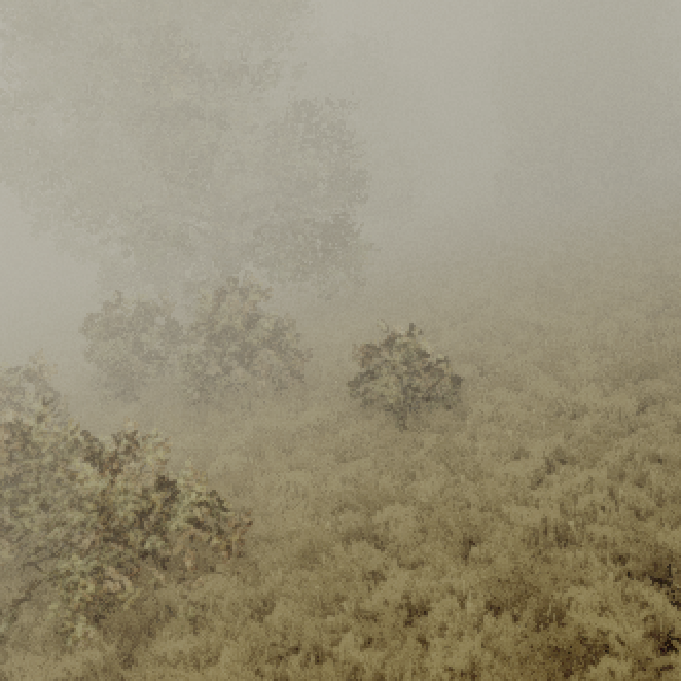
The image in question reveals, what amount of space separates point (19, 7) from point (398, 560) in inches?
792

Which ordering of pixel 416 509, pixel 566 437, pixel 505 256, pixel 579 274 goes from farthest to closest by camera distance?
pixel 505 256 → pixel 579 274 → pixel 566 437 → pixel 416 509

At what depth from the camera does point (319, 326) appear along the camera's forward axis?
23338mm

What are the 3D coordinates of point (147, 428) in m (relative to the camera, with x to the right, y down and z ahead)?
(-4.53, 2.10, 16.06)

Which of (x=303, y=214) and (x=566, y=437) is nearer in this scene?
(x=566, y=437)

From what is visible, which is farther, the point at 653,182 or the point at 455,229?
the point at 653,182

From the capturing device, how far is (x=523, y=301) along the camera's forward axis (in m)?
20.6

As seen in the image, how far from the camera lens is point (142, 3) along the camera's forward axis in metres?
20.3

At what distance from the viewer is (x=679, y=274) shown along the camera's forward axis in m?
19.7

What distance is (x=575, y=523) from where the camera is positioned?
866 centimetres

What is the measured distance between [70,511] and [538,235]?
30293 millimetres

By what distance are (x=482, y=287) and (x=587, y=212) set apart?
1975cm

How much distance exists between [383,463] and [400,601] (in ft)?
13.2

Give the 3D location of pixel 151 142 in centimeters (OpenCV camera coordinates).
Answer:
(-605, -641, 2191)

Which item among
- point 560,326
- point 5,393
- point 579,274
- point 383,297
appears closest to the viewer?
point 5,393

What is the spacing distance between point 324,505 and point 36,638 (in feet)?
13.3

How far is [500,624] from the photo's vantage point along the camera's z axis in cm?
683

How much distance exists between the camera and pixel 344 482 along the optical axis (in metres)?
11.2

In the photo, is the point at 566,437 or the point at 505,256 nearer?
the point at 566,437

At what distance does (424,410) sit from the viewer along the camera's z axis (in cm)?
1304

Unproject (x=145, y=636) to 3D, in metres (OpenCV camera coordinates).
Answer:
(-2.35, 3.62, 8.24)

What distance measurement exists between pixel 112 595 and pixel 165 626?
1.08 m
